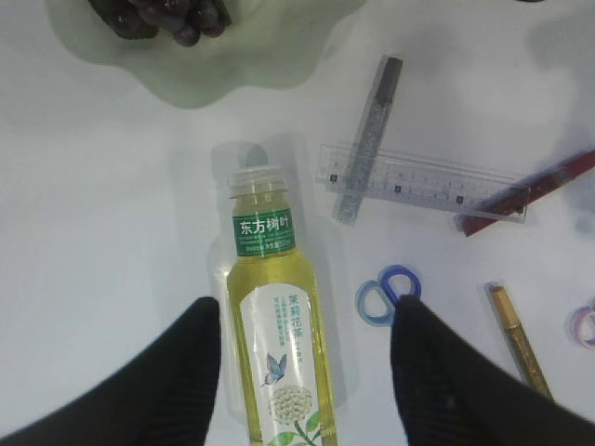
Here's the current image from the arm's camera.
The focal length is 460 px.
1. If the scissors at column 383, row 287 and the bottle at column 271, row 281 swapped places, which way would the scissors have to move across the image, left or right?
Left.
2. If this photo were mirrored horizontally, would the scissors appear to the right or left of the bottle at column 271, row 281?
Left.
